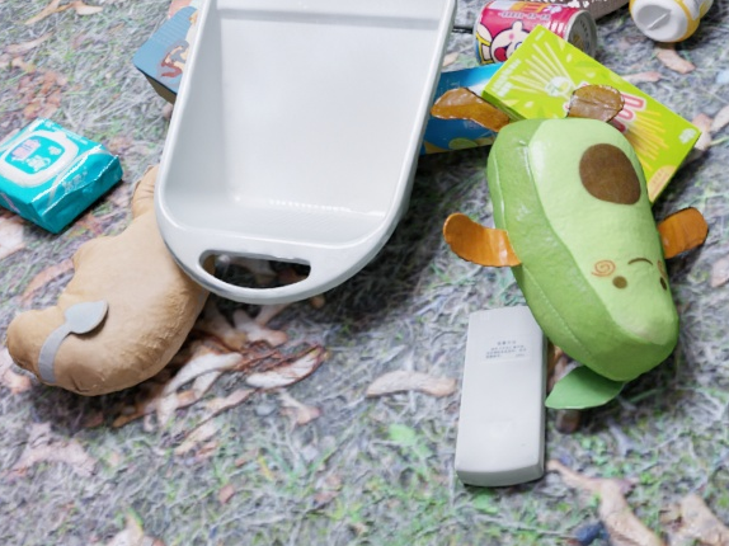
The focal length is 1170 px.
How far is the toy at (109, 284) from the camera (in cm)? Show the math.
Edges: (157, 173), (6, 342)
Real span ≈ 18.3 cm
Span in the image = sqrt((157 - 6)^2 + (342 - 173)^2) = 227 px
Distance = focal length * real span / span in the image = 1170 * 18.3 / 227 = 94.3 cm
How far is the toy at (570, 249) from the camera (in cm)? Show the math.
Edges: (570, 118), (570, 409)
Real span ≈ 20.0 cm
Span in the image = 409 - 118 = 291 px
Distance = focal length * real span / span in the image = 1170 * 20.0 / 291 = 80.4 cm
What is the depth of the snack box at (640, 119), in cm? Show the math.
Edges: (507, 58), (678, 168)
Real span ≈ 15.8 cm
Span in the image = sqrt((678 - 507)^2 + (168 - 58)^2) = 203 px
Distance = focal length * real span / span in the image = 1170 * 15.8 / 203 = 91.1 cm
